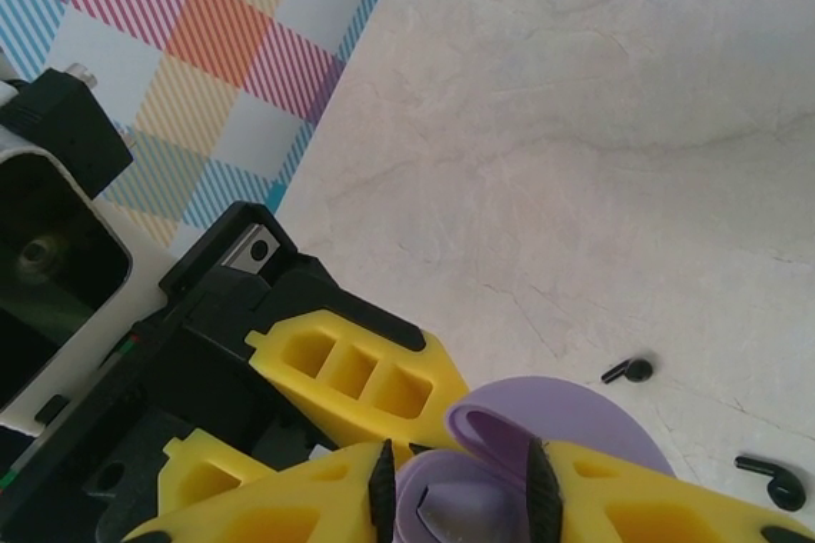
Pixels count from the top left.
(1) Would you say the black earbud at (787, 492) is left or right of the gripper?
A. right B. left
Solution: A
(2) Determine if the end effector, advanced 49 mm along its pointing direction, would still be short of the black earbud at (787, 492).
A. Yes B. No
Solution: A
